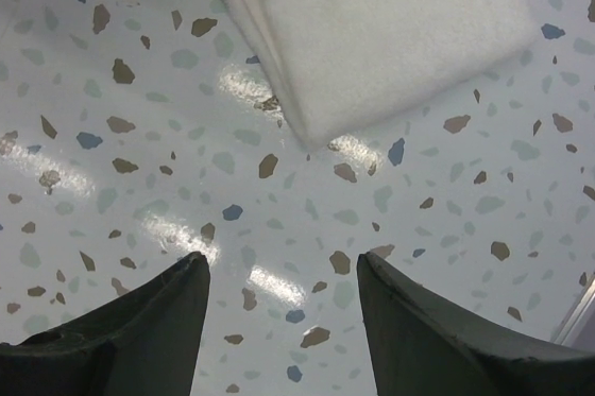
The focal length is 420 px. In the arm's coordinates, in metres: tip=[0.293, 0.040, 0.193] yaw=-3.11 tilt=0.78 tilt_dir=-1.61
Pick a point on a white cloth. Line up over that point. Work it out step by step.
White cloth: at (358, 33)
Spot straight below the gripper: (266, 210)
Offset right in the image ~ 0.062 m
Offset up in the image ~ 0.125 m
Image right, in the arm's axes = (cos(yaw), sin(yaw)) = (cos(-3.11), sin(-3.11)) = (-1.000, -0.032)
Image up, in the arm's axes = (-sin(yaw), cos(yaw)) = (0.032, -1.000)
Move = offset right * image right + offset up * image up = 0.062 * (-1.000, -0.032) + 0.125 * (0.032, -1.000) = (-0.058, -0.127) m
Target = tip + move = (0.293, 0.040) + (-0.058, -0.127) = (0.235, -0.087) m
Length of the move = sqrt((-0.058)**2 + (-0.127)**2) = 0.140 m
Lined up already (within 0.02 m)? 0.140 >= 0.02, so no
